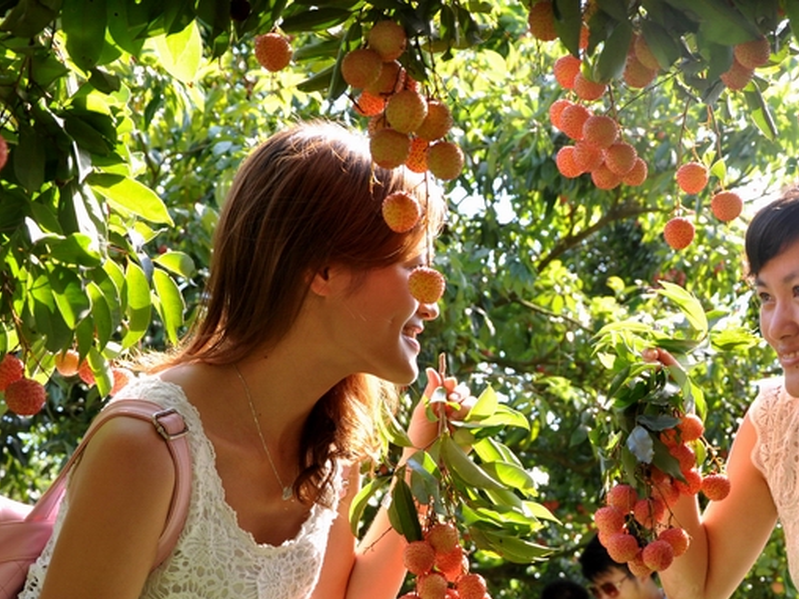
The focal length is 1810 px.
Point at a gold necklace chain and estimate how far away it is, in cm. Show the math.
Position in the image: (263, 437)
Edges: (233, 362), (288, 500)
Span in pixels = sqrt((288 - 233)^2 + (500 - 362)^2) = 149 px
True span: about 19.1 cm
Depth = focal length * true span / span in pixels = 1810 * 19.1 / 149 = 232.0 cm
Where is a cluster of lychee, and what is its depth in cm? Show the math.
Position in the image: (651, 503)
Edges: (618, 562), (702, 422)
Span in pixels = sqrt((702 - 618)^2 + (562 - 422)^2) = 163 px
True span: about 21.2 cm
Depth = focal length * true span / span in pixels = 1810 * 21.2 / 163 = 235.4 cm
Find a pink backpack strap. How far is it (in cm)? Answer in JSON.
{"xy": [178, 497], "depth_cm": 213.6}
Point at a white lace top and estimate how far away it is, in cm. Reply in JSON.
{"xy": [206, 579], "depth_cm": 218.0}
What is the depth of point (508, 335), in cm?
536.0
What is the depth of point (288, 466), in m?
2.37
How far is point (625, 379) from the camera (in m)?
2.37
